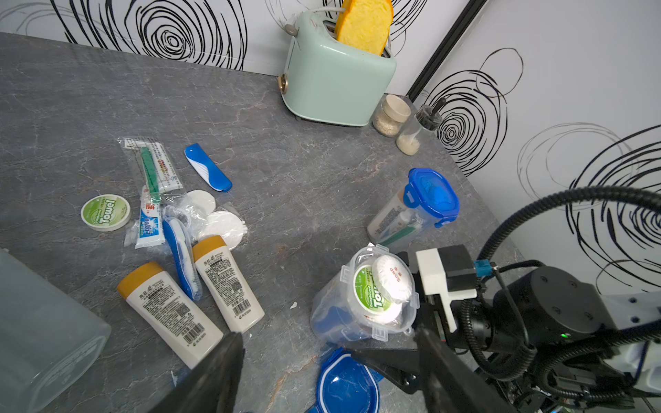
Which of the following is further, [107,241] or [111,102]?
[111,102]

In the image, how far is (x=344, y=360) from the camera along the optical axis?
1.008 feet

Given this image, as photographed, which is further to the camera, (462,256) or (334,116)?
(334,116)

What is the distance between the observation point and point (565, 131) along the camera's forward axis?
559mm

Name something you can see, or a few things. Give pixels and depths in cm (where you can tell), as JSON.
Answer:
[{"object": "blue toothbrush", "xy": [182, 257], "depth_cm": 28.3}, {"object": "toothpaste tube", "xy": [148, 222], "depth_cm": 28.4}, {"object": "green tin", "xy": [369, 293], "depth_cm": 21.9}, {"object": "green sachet", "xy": [151, 167], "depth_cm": 31.8}, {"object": "round tin", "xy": [105, 212], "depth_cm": 28.4}, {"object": "empty jar", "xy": [42, 322]}]

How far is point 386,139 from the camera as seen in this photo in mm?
647

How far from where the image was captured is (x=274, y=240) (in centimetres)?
36.0

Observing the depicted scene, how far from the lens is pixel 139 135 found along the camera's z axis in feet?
1.197

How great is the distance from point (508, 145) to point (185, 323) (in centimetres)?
83.6

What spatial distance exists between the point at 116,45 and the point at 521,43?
94.5cm

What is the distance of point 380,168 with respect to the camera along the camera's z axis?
56.7 centimetres

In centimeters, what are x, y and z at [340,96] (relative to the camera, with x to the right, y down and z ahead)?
(2.6, -23.0, 50.6)

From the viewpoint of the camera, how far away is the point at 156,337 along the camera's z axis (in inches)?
9.91

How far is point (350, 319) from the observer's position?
0.226 metres

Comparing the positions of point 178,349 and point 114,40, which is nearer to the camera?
point 178,349

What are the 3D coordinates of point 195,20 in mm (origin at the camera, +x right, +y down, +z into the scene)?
(-274, -365, 475)

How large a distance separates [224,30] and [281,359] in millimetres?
612

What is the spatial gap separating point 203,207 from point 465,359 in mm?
472
